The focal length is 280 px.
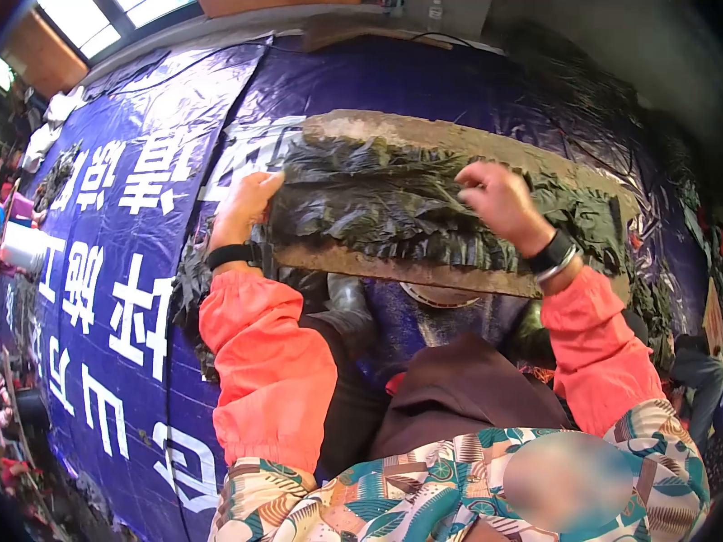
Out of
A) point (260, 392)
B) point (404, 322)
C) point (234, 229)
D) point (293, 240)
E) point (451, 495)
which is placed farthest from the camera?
point (404, 322)

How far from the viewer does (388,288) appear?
79.2 centimetres

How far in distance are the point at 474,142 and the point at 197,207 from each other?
3.036 feet

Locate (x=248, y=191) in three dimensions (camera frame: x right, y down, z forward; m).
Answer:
(-0.150, -0.105, 0.337)

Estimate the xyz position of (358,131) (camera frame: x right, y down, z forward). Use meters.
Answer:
(-0.005, -0.243, 0.439)

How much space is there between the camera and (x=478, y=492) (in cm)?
15.8

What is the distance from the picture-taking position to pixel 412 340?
2.403 ft

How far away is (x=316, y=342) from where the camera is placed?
1.007 ft

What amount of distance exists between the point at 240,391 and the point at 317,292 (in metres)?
0.534

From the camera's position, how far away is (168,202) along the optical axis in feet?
2.893

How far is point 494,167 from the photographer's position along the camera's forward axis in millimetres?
308

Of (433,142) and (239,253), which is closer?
(239,253)

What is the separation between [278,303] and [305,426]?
5.27 inches

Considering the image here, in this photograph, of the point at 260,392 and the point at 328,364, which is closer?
the point at 260,392

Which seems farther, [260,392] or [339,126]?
[339,126]

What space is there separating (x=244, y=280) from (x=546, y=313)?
1.180 ft

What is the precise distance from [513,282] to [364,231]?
9.71 inches

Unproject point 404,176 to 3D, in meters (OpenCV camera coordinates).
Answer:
(0.067, -0.148, 0.412)

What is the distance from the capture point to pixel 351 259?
39.8 cm

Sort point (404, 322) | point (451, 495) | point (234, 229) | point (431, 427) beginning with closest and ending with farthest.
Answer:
point (451, 495), point (431, 427), point (234, 229), point (404, 322)

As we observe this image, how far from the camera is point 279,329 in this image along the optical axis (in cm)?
26.7

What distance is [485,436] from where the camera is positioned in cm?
22.1

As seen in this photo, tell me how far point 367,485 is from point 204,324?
235mm
